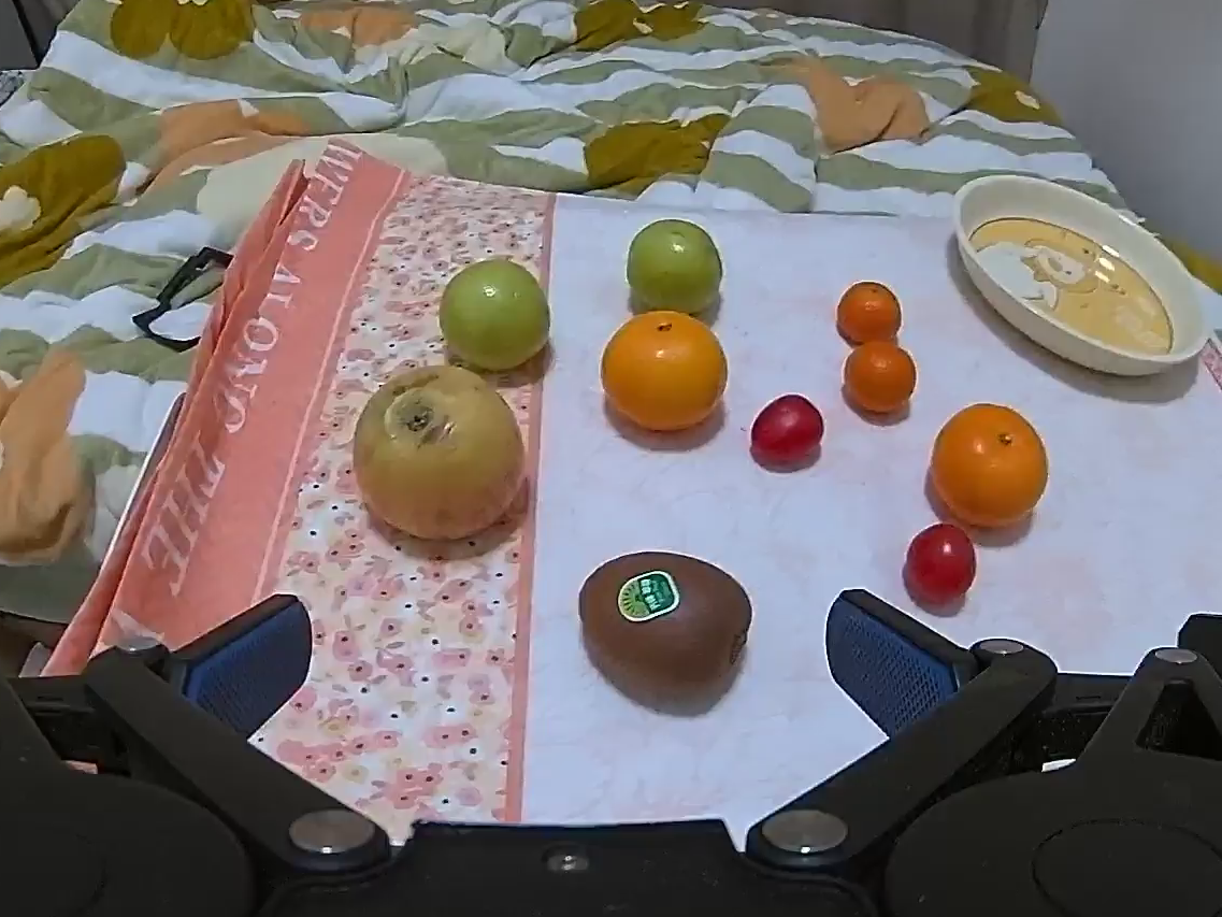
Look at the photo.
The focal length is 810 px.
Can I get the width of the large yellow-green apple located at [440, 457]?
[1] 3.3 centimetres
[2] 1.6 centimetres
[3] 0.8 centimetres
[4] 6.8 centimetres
[4] 6.8 centimetres

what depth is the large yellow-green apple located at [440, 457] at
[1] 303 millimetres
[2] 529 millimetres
[1] 303 millimetres

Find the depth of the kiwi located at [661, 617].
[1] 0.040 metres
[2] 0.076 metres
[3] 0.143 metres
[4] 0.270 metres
[4] 0.270 metres

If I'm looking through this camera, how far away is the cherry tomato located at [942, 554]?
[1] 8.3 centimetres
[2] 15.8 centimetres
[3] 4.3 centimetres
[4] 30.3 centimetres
[4] 30.3 centimetres

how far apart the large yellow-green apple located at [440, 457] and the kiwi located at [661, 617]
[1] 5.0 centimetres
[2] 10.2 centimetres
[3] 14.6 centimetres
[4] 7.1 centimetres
[2] 10.2 centimetres

